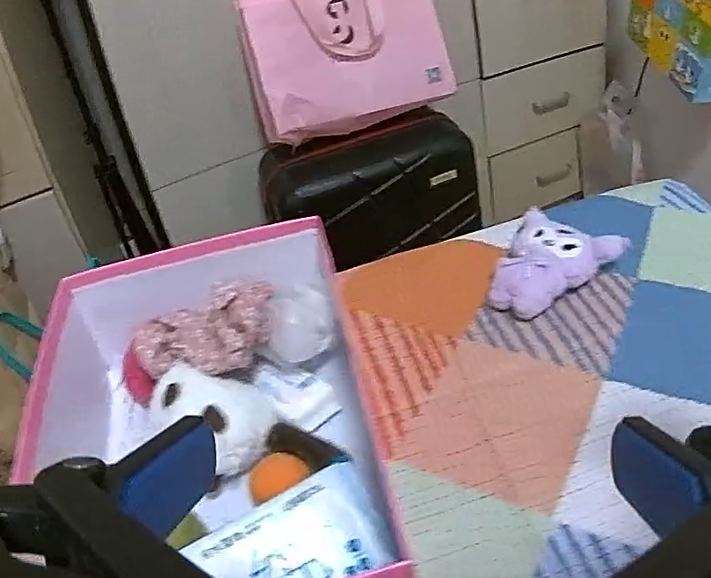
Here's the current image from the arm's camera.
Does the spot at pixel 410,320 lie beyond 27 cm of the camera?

yes

